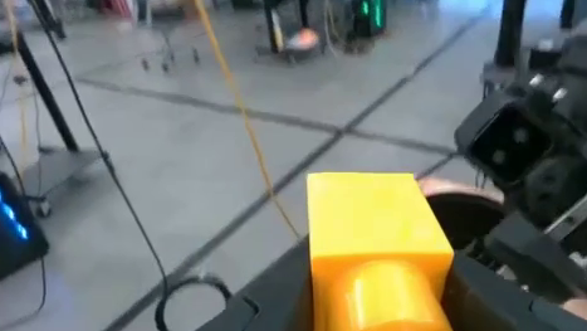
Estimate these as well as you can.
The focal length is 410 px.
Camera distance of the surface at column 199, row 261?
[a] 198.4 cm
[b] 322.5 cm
a
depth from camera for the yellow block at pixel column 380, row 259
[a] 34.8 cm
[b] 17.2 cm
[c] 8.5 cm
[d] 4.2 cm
c
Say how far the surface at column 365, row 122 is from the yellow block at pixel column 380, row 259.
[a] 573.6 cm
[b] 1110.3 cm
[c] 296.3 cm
c
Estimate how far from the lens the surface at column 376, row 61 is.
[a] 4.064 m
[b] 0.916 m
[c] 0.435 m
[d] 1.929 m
a
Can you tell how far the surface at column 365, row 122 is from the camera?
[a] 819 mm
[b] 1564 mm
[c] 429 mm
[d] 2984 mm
d
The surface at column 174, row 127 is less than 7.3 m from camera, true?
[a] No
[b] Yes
b
